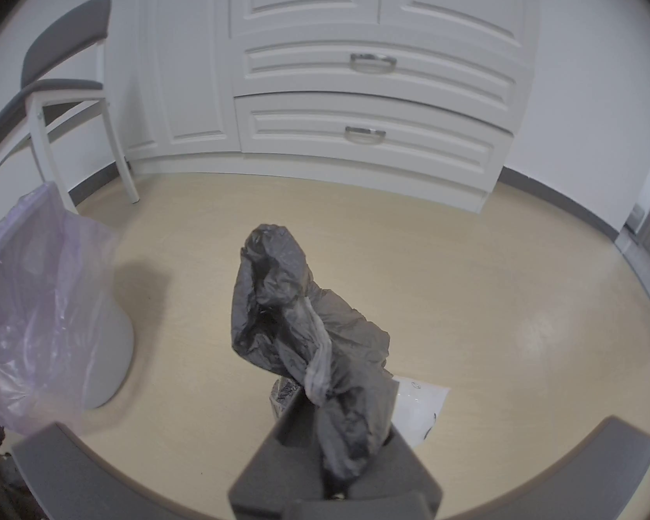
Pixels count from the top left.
How far from the camera would you say the surface at (149, 313) is? Answer in a sentence. Answer: The distance between the lens and the surface at (149, 313) is 26.4 centimeters.
From where this photo was taken, how far away is the surface at (367, 196)? Answer in a sentence. Answer: In this image, the depth of the surface at (367, 196) is roughly 55.9 centimeters.
The surface at (468, 349) vs the surface at (248, 115): is the first one nearer the camera? True or false? Answer: true
Where along the depth axis is the surface at (204, 392), counting from the camera? Tell me briefly. Answer: The scene depth at the surface at (204, 392) is 19.6 centimeters.
Taking depth into account, what's the distance between the surface at (468, 349) and the surface at (149, 313)? Answer in a sentence. Answer: As the crow flies, the surface at (468, 349) to the surface at (149, 313) is 50.6 centimeters.
Determine whether the surface at (268, 177) is located at a distance greater than 90 centimeters from the camera. True or false? Answer: false
How far does the surface at (499, 252) lie from the point of view of this shot? Answer in a sentence. Answer: The z-distance from the camera to the surface at (499, 252) is 41.4 centimeters.
